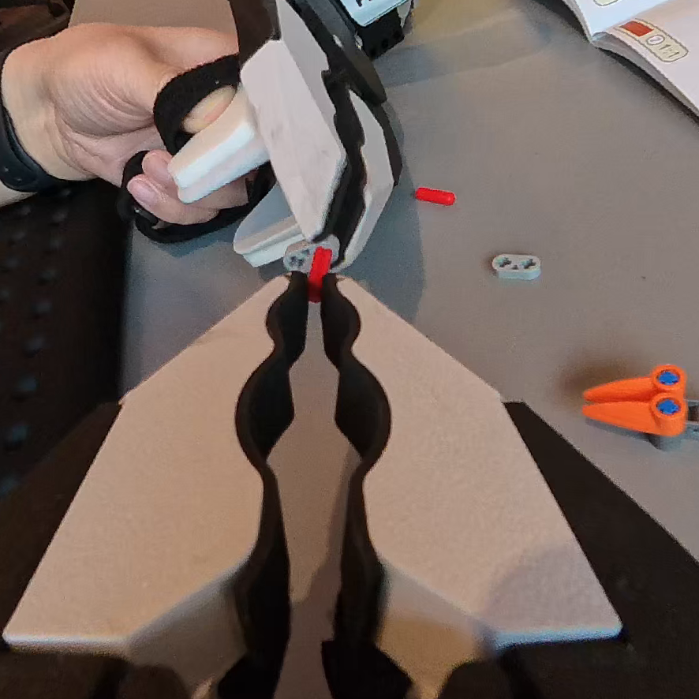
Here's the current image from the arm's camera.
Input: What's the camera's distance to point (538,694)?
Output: ~61 mm
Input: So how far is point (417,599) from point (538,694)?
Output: ~14 mm
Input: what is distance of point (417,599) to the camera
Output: ~69 mm
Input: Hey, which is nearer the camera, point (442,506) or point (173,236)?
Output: point (442,506)
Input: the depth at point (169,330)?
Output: ~255 mm
